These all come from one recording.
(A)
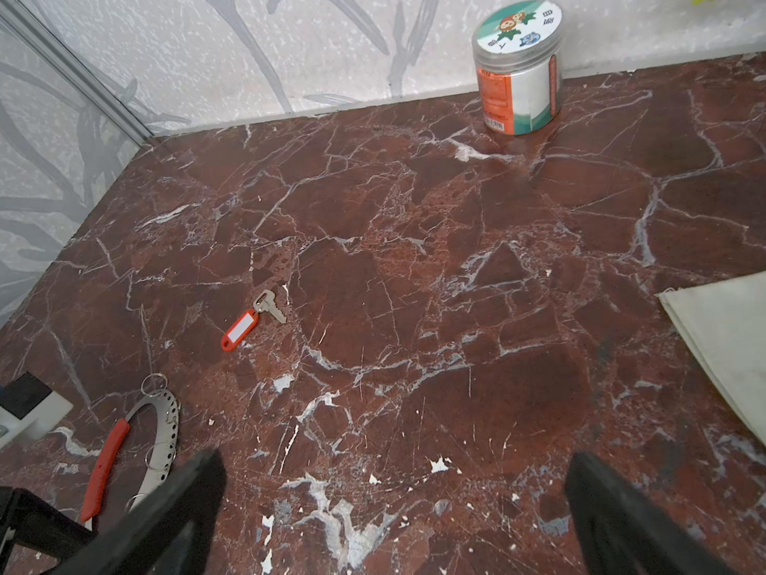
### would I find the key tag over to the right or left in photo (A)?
left

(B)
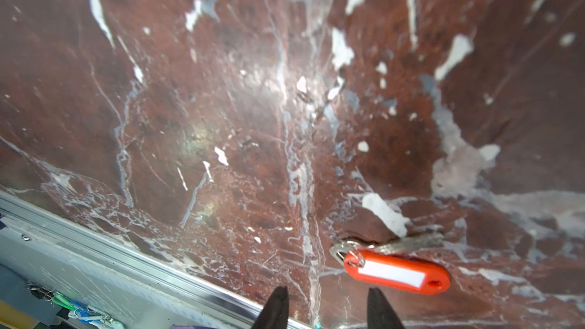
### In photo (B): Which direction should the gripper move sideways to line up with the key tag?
right

